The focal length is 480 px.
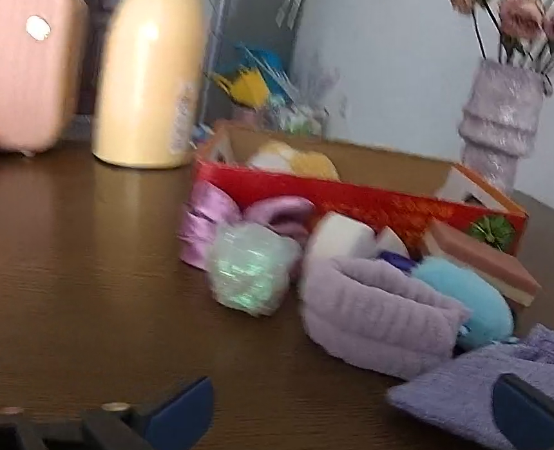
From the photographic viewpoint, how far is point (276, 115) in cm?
229.5

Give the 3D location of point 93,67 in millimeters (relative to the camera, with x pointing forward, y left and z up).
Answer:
(4362, 1858, 1561)

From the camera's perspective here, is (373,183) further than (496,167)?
No

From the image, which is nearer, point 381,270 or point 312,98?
point 381,270

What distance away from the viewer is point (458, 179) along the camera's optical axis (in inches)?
23.83

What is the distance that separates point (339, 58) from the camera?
86.90 inches

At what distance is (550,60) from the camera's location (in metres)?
0.649

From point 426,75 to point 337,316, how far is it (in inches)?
52.90

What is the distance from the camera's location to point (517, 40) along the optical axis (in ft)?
2.100

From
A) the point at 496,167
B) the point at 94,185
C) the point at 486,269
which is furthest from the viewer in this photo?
the point at 496,167

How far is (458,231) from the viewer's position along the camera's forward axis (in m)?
0.414

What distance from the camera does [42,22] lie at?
53.0cm

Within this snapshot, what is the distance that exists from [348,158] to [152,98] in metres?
0.266

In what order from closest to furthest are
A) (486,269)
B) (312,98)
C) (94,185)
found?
(486,269), (94,185), (312,98)

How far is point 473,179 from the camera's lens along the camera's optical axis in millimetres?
565

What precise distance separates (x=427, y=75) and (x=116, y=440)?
1.513 metres

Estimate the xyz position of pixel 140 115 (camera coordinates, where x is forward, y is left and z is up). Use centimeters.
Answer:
(59.1, 17.8, 14.0)

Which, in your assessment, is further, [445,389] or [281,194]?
[281,194]

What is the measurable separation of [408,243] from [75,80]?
0.499 metres

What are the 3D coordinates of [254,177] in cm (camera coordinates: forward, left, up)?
(41.1, 2.0, 4.1)

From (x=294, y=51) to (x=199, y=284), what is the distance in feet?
9.764

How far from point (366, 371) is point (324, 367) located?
0.026 metres

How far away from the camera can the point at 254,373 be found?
26.4 centimetres
